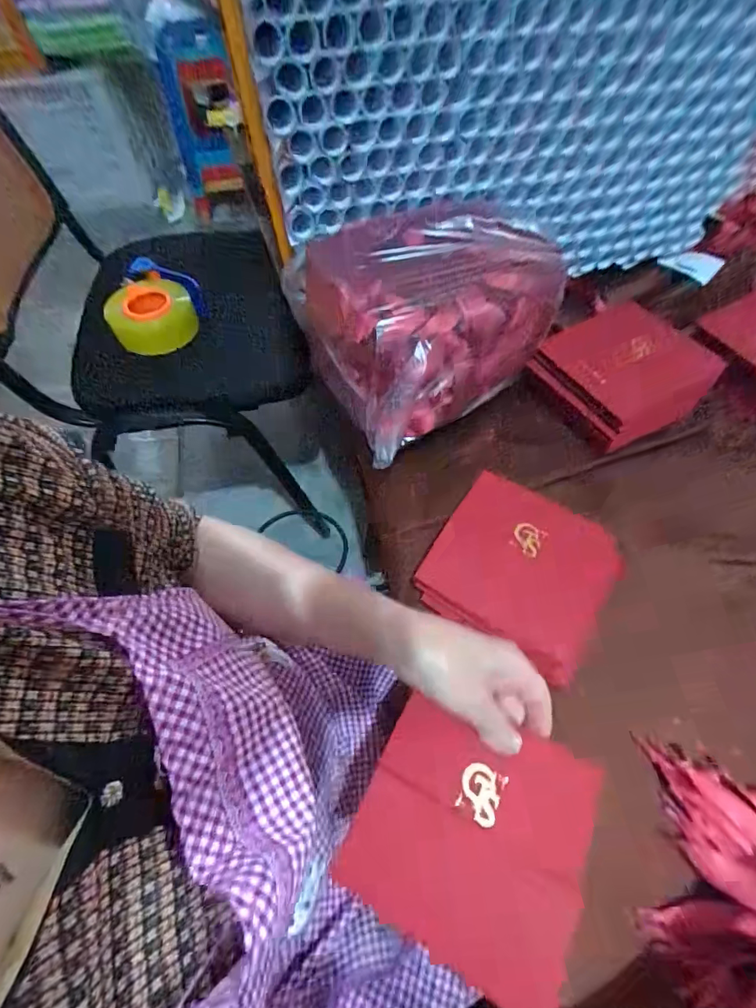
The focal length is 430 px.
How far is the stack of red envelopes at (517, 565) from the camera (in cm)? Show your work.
Edges: (445, 524), (597, 620)
True size ≈ 17.3 cm
Apparent size = √((597 − 445)² + (620 − 524)²) = 180 px
Distance = focal length × true size ÷ apparent size = 430 × 17.3 ÷ 180 = 41.3 cm
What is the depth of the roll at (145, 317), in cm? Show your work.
Edges: (104, 318), (199, 319)
True size ≈ 15.9 cm
Apparent size = √((199 − 104)² + (319 − 318)²) = 95 px
Distance = focal length × true size ÷ apparent size = 430 × 15.9 ÷ 95 = 72.0 cm
